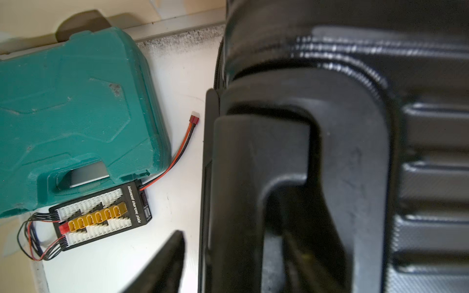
Input: Tell me how far the end effector's fingertips are from the teal tool case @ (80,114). I need it in centimetres. Just the number.
Output: 24.9
Input: left/right distance from the fingertips to the black connector board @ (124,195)
I need it in centimetres.
Output: 17.4 to the left
Input: what is distance of the black connector board to the camera
I need it in centimetres. Just the number.
Output: 26.1
